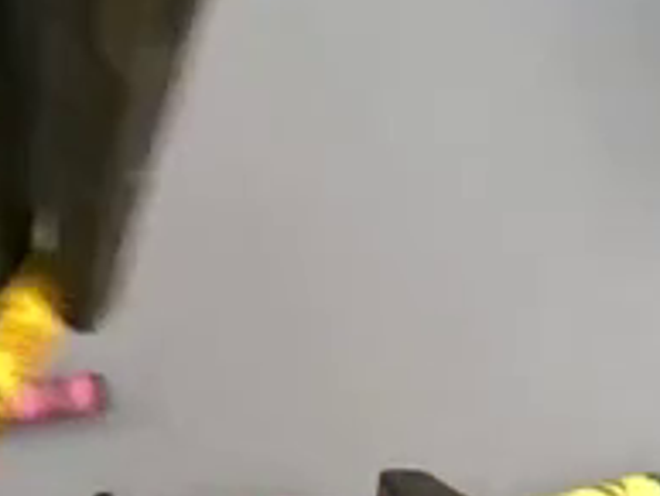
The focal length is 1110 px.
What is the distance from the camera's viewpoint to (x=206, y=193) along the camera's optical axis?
0.921ft

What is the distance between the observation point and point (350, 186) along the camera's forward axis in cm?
29.2

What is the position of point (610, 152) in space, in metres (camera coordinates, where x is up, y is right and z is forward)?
(0.025, 0.073, 0.318)

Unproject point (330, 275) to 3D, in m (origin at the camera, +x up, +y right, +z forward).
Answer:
(-0.007, -0.001, 0.271)

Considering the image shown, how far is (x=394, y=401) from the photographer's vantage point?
0.821 ft

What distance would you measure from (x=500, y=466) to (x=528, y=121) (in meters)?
0.112

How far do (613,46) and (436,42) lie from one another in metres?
0.053

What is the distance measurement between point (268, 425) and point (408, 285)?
0.055 metres

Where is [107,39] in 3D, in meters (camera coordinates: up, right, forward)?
(0.025, -0.027, 0.134)

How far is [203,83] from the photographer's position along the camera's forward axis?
307 mm

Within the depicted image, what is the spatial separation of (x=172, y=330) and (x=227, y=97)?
81mm

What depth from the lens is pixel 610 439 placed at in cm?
25.6

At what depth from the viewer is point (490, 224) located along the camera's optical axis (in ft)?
0.958

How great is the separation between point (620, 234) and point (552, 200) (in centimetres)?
1.9

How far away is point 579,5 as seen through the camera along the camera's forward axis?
360 mm

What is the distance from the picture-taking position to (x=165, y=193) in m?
0.278

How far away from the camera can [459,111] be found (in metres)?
0.319

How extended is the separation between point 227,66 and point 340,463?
0.416 ft
